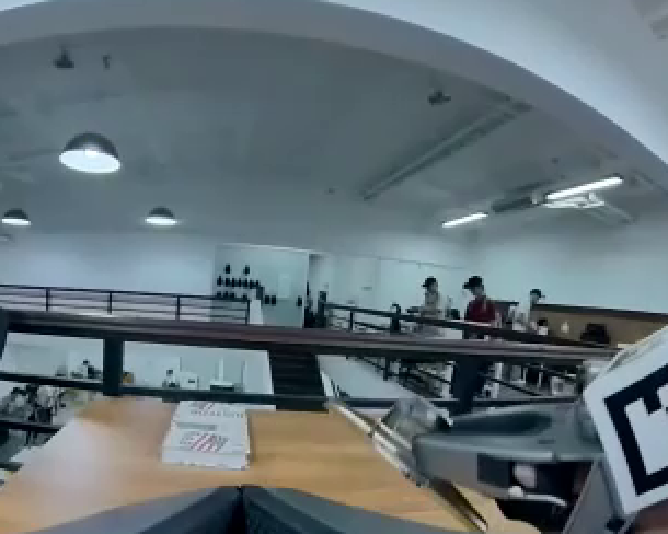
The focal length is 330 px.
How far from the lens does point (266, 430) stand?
0.740m

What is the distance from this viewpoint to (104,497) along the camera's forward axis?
1.138ft

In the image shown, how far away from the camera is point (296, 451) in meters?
0.656

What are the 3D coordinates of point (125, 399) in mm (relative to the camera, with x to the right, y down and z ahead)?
(-585, 372, 764)

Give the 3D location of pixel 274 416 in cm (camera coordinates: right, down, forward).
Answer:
(-15.1, 41.2, 83.8)

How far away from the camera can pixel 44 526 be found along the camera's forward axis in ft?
0.800

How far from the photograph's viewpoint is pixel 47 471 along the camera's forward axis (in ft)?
1.170

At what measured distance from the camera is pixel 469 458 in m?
0.189

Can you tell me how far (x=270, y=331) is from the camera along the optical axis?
1046 millimetres

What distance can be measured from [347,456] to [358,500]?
0.571 ft

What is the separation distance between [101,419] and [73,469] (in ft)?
0.805

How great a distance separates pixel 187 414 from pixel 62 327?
589 mm

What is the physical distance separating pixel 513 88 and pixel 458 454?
2088 millimetres

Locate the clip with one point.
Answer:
[384, 421]

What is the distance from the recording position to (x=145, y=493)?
39.0cm
